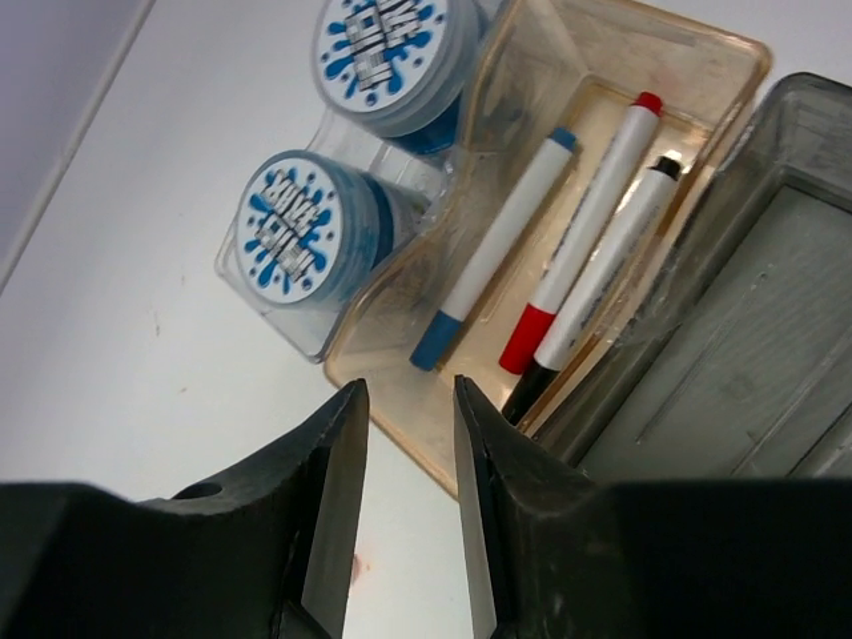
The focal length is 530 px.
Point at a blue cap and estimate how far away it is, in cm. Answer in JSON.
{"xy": [439, 336], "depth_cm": 24.3}
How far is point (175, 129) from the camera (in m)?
0.378
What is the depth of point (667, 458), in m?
0.203
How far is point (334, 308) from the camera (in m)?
0.212
